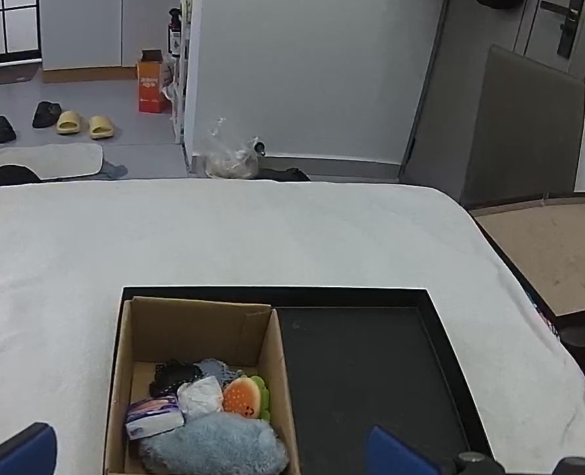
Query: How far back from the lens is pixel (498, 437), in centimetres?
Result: 51.3cm
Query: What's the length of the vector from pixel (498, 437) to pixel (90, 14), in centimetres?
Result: 276.3cm
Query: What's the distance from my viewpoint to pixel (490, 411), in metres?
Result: 0.544m
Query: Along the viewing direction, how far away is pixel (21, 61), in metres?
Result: 2.762m
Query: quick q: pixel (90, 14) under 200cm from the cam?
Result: no
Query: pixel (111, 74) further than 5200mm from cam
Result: no
